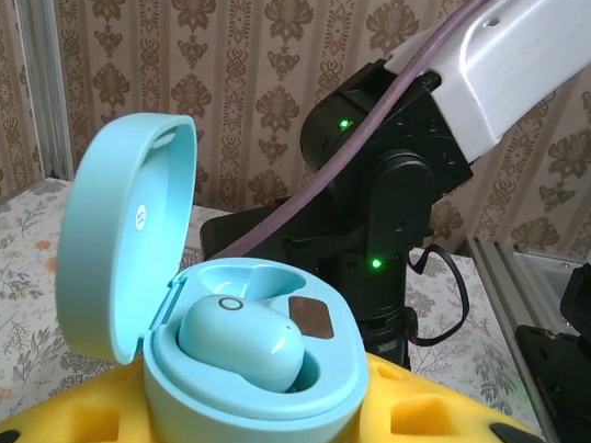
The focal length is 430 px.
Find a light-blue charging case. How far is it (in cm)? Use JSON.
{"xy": [125, 298], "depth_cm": 7.7}
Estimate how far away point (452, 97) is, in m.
0.196
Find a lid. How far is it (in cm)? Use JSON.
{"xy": [133, 156], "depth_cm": 5.9}
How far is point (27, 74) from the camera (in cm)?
70.0
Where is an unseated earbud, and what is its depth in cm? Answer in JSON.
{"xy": [235, 334], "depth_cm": 6.5}
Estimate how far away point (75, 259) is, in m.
0.057
